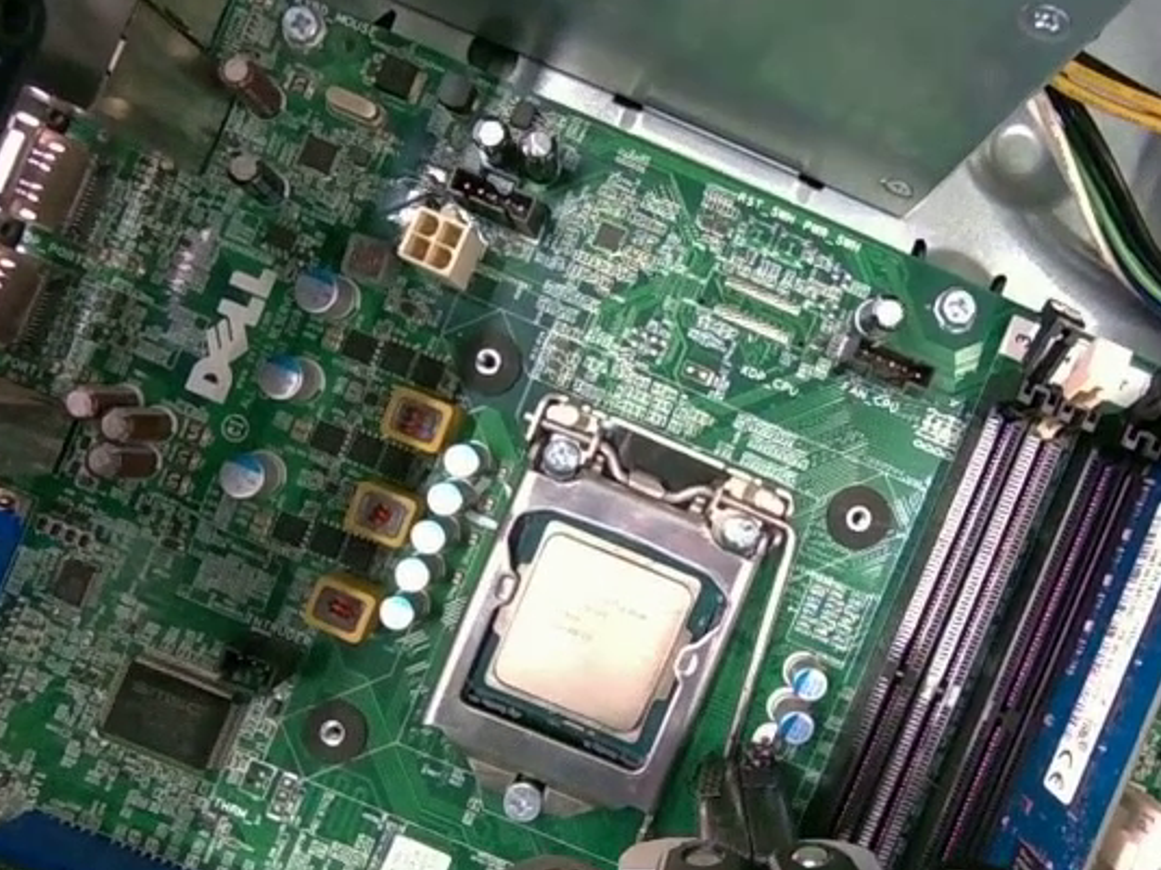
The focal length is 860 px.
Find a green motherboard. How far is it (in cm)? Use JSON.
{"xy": [675, 300], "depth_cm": 16.2}
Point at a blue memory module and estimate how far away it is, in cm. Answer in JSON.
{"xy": [1101, 701], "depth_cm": 14.3}
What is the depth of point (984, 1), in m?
0.098
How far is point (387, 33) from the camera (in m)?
0.160
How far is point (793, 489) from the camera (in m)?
0.163
